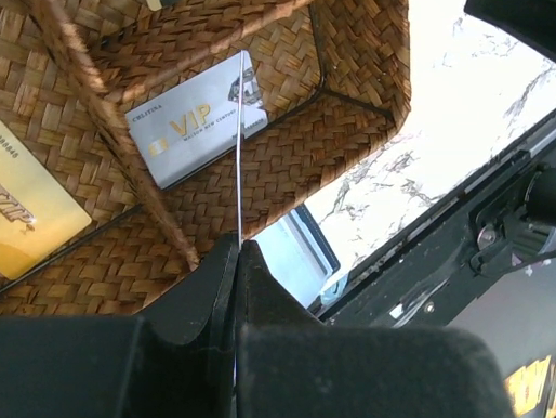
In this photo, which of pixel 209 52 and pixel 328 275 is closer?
pixel 209 52

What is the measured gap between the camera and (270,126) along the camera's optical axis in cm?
28.5

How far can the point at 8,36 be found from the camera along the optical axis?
17.8cm

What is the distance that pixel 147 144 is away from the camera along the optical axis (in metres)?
0.236

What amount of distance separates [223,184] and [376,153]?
151mm

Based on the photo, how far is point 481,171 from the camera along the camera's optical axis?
43.1 cm

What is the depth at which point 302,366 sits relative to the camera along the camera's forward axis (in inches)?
1.24

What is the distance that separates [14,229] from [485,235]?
0.428 metres

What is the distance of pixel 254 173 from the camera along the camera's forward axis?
25.4 cm

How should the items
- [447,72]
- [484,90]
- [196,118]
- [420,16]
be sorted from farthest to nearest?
[484,90] → [447,72] → [420,16] → [196,118]

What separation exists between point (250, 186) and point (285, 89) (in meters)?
0.078

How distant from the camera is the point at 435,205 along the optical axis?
1.340ft

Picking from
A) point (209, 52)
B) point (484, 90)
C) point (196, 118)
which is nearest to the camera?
point (209, 52)

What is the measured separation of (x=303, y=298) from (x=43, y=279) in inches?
7.26

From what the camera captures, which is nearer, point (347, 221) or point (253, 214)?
point (253, 214)

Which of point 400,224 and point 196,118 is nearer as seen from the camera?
point 196,118

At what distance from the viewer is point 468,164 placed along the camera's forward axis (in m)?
0.418

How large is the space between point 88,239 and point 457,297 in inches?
15.15

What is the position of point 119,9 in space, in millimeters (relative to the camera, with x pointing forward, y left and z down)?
(199, 77, -97)

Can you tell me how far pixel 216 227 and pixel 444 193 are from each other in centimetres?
26.6

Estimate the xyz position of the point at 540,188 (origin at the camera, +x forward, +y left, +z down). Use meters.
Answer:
(0.452, -0.273, -0.021)

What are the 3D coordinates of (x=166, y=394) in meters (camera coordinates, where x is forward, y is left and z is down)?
(0.051, 0.014, 0.022)

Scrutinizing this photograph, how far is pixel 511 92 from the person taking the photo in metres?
0.422
